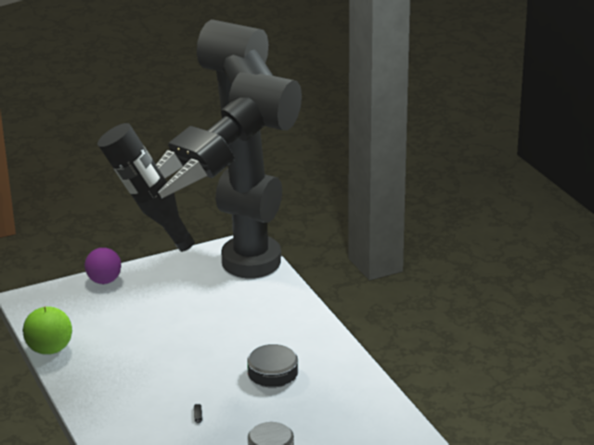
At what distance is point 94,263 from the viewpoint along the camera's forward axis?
274.8 cm

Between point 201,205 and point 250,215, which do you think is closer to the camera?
point 250,215

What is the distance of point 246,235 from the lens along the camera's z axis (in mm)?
2774

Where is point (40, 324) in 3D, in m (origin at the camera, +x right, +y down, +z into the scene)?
(-0.430, 0.172, 2.552)

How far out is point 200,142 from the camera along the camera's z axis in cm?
244.1

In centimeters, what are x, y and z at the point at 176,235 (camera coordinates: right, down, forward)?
(-19.5, 2.2, 247.4)

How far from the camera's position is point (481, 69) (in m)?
5.247

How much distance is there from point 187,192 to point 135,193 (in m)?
2.104

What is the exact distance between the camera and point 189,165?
2.428 m

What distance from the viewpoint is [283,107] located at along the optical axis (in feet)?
8.150

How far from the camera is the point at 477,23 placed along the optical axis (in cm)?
559.9

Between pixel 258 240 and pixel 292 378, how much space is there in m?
0.359

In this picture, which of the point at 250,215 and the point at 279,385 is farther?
the point at 250,215

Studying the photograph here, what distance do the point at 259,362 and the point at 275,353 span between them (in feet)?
0.114

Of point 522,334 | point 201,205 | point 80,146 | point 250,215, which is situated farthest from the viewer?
point 80,146

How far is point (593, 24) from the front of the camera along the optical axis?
4.159 meters

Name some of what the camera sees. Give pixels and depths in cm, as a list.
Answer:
- can (272, 365): 250.1 cm

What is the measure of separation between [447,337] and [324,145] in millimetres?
1108
